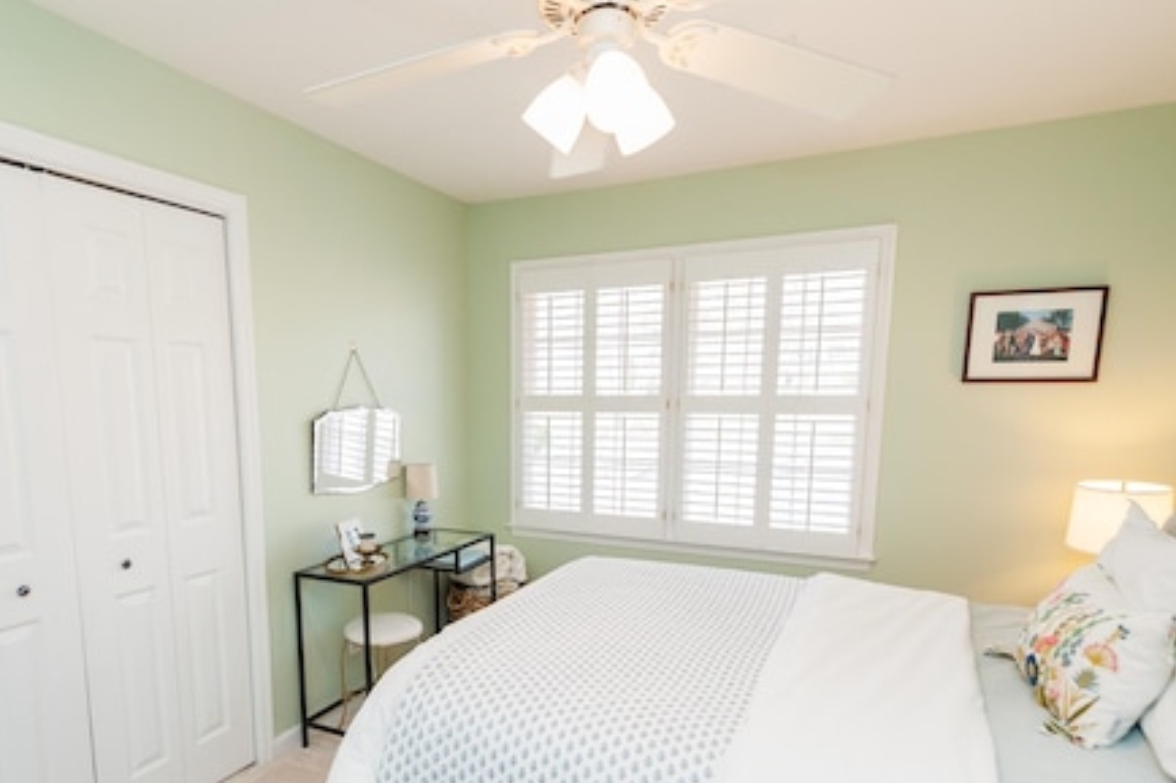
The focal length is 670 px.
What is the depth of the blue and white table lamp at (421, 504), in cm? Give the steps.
Endpoints: (418, 462), (423, 536)
Actual span ≈ 35.8 cm
Span in the image = √((423 - 418)² + (536 - 462)²) = 74 px
Distance = focal length × actual span / span in the image = 670 × 35.8 / 74 = 324.1 cm
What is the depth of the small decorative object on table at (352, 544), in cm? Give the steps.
Endpoints: (346, 520), (355, 570)
Actual span ≈ 21.5 cm
Span in the image = √((355 - 346)² + (570 - 520)²) = 51 px
Distance = focal length × actual span / span in the image = 670 × 21.5 / 51 = 282.5 cm
